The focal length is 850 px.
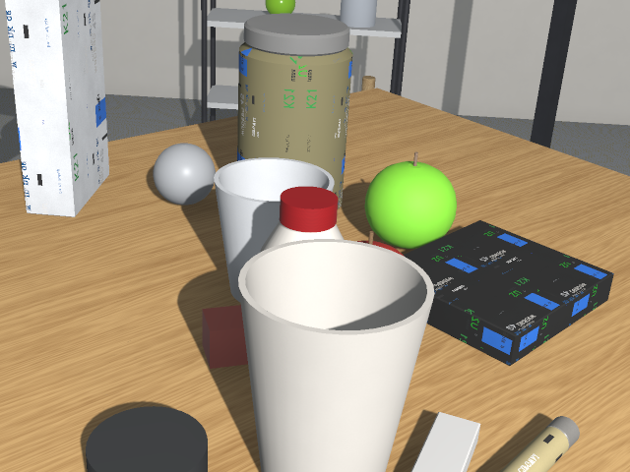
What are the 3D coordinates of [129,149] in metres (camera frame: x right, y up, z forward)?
(-0.171, 0.080, 0.788)

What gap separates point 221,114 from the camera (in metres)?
2.858

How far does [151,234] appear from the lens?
2.074 feet

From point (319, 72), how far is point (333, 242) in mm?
238

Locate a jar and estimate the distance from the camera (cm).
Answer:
(295,91), 60.9 cm

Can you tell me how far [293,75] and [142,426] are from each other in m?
0.298

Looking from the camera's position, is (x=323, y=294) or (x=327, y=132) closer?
(x=323, y=294)

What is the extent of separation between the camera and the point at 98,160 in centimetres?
69.8

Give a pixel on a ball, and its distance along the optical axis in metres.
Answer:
(184, 174), 0.653 metres

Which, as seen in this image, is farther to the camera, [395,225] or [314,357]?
[395,225]

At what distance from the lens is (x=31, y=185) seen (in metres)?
0.642

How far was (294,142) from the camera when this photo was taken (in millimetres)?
625

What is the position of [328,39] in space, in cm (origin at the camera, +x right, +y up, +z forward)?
(0.9, 13.9, 60.3)

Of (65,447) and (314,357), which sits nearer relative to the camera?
(314,357)

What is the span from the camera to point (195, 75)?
2956 millimetres

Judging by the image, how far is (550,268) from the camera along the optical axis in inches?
22.39

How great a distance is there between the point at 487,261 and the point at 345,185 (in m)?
0.198

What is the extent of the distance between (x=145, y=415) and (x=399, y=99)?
653 millimetres

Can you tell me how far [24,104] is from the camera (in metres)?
0.614
